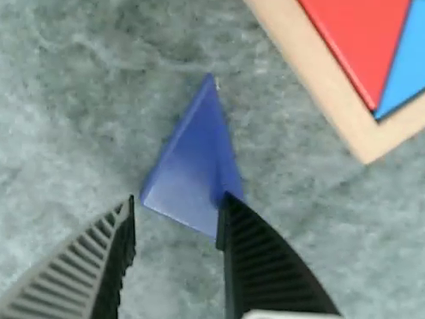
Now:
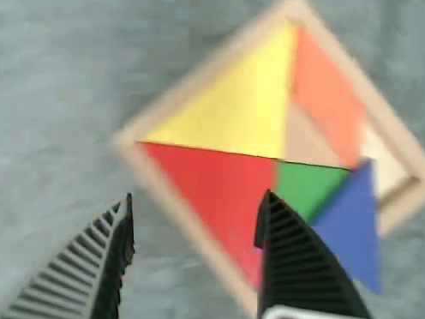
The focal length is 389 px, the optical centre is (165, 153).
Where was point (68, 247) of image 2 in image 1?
on the gripper
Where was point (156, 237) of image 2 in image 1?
[206, 27]
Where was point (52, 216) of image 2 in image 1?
[12, 5]
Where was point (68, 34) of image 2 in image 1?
out of view
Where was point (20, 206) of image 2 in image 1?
out of view
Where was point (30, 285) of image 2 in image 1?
on the gripper
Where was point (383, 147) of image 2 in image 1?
out of view
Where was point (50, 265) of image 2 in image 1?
on the gripper
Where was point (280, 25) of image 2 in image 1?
out of view
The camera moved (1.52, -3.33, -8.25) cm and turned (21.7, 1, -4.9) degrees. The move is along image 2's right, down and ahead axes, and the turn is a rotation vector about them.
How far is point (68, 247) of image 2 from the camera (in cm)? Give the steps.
Match in image 1: it moves with the camera, so can't triangulate
Depth ≈ 10.2 cm
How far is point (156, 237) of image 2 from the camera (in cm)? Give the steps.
Match in image 1: (206, 27)
Lens distortion: small
With the camera's turn undone = (206, 27) rotated by (-21.7, -1, 4.9) degrees = (201, 182)
Parallax in y = 182 - 237 = -55 px
Pixels from centre = 182 - 153 = 29 px
Depth = (focal length · move down - pixels from centre · move ahead) / parallax = (389 · (-3.33) - 29 · (-8.25)) / (-55) = (-1295.37 - (-239.25)) / (-55) = -1056.12 / (-55) = 19.2 cm
